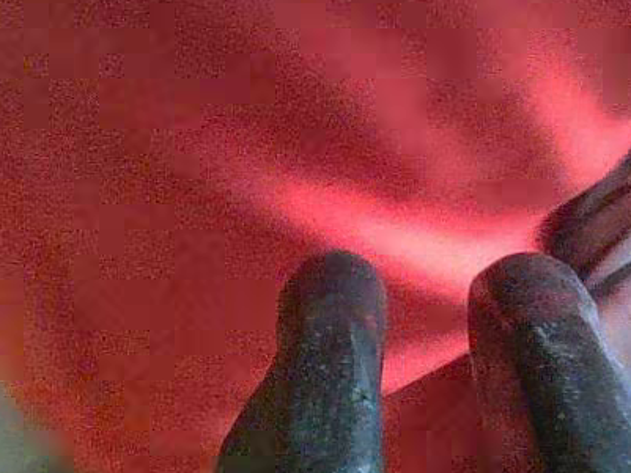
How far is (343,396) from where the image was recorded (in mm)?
65

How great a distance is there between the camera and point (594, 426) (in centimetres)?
5.8

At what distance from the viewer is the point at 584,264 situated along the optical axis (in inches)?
12.27

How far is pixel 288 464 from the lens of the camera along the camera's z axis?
0.059m

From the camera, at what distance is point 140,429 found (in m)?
0.238

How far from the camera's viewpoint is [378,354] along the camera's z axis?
79 mm

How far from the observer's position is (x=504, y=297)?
0.276 feet

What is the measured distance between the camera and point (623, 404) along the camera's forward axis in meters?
0.060

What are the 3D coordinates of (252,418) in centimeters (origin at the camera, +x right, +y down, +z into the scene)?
(-0.6, 1.9, 6.6)

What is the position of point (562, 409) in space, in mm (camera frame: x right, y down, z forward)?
(24, 17, 60)

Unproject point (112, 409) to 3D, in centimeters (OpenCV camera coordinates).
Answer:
(-6.9, 6.0, 22.5)

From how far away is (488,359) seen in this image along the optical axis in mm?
87
